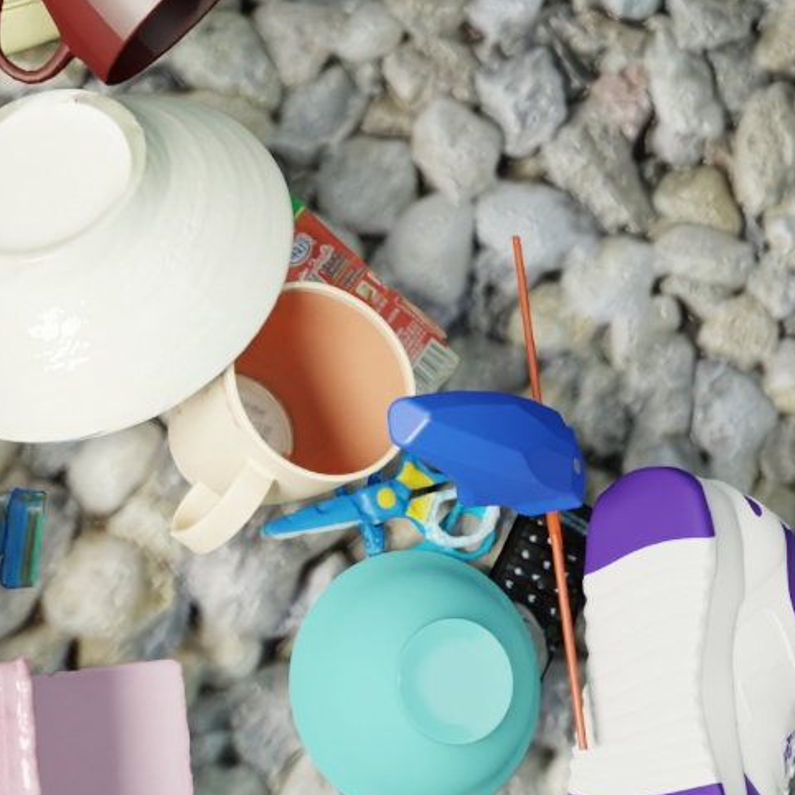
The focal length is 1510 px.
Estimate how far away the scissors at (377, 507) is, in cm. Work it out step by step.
Edges: (263, 525), (494, 532)
Actual size across the line of sight ≈ 10.7 cm
Size in the image = sqrt((494 - 263)^2 + (532 - 525)^2) = 231 px
Distance from the camera = focal length * actual size / size in the image = 1510 * 10.7 / 231 = 69.9 cm
